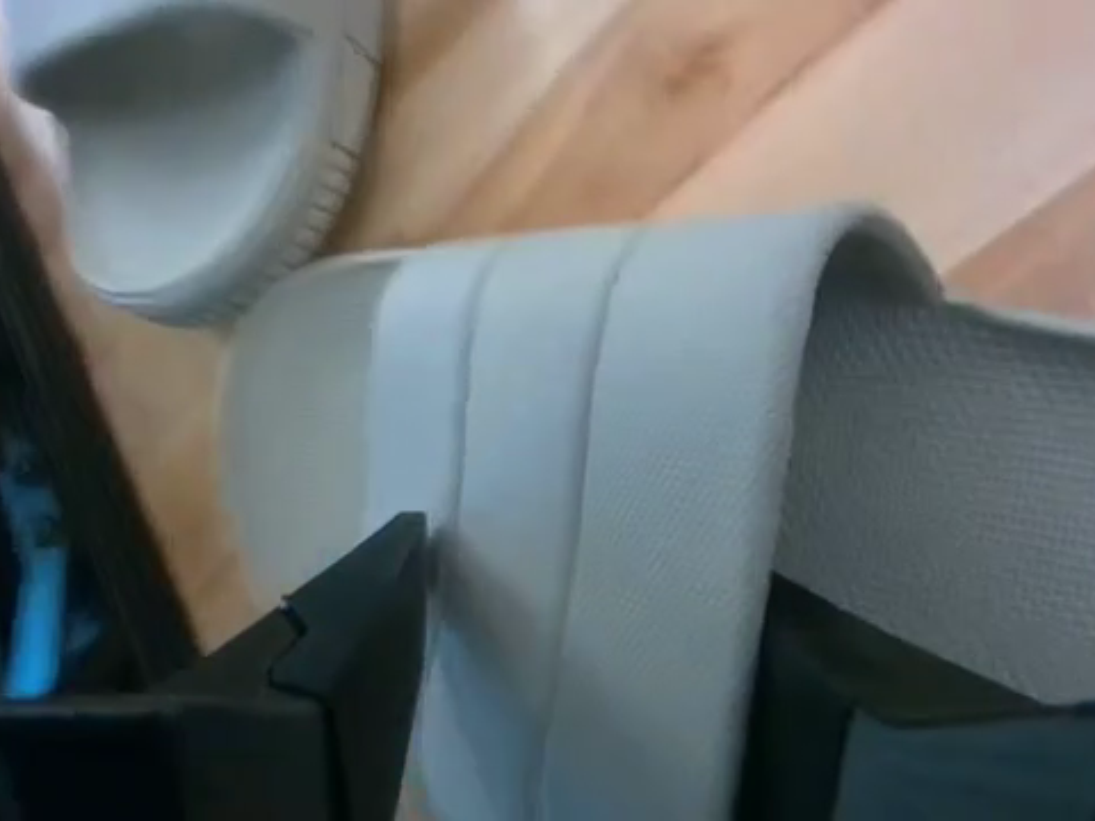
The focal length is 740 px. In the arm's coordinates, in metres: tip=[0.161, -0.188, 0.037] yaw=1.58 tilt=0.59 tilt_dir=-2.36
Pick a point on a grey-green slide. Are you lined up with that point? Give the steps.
Grey-green slide: pixel (601, 502)
Spot straight below the gripper: (537, 546)
Offset right in the image ~ 0.016 m
Offset up in the image ~ 0.008 m
Image right, in the arm's axes = (cos(yaw), sin(yaw)) = (cos(1.58), sin(1.58)) = (-0.009, 1.000)
Image up, in the arm's axes = (-sin(yaw), cos(yaw)) = (-1.000, -0.009)
Move = offset right * image right + offset up * image up = 0.016 * (-0.009, 1.000) + 0.008 * (-1.000, -0.009) = (-0.008, 0.016) m
New position = tip + move = (0.161, -0.188) + (-0.008, 0.016) = (0.153, -0.172) m
Length of the move = sqrt((-0.008)**2 + 0.016**2) = 0.018 m
Lined up (within 0.02 m)? 0.018 < 0.02, so yes
